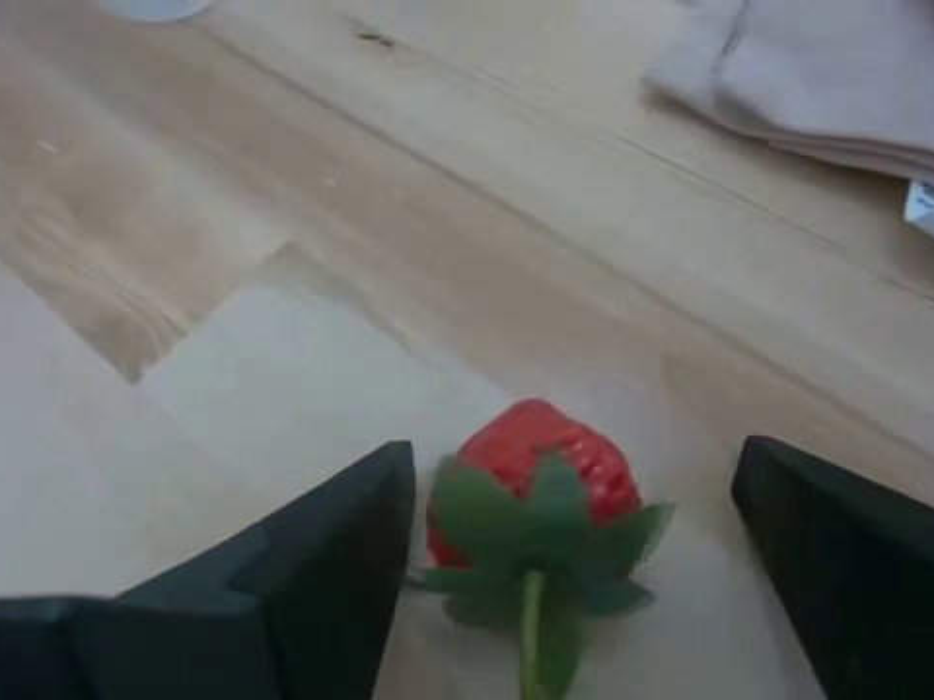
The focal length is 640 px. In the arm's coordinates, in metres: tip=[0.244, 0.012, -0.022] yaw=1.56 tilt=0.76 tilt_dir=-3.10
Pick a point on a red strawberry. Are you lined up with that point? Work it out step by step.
Red strawberry: pixel (530, 477)
Going straight down, the gripper lands at: (583, 461)
Offset right in the picture: about -0.008 m
Offset up in the picture: about -0.006 m
Picture right, in the arm's axes = (cos(yaw), sin(yaw)) = (cos(1.56), sin(1.56)) = (0.011, 1.000)
Picture up, in the arm's axes = (-sin(yaw), cos(yaw)) = (-1.000, 0.011)
Move = offset right * picture right + offset up * picture up = -0.008 * (0.011, 1.000) + (-0.006) * (-1.000, 0.011) = (0.006, -0.008) m
New position = tip + move = (0.244, 0.012) + (0.006, -0.008) = (0.250, 0.004) m
Distance to move = sqrt(0.006^2 + (-0.008)^2) = 0.010 m
Lined up (within 0.02 m)? 0.010 < 0.02, so yes
